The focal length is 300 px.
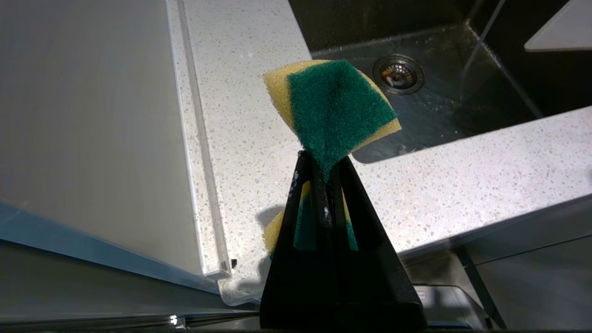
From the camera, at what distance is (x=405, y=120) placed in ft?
2.015

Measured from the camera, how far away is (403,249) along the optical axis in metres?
0.291

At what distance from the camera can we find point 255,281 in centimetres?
28.1

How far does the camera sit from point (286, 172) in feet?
1.083

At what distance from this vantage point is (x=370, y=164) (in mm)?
331
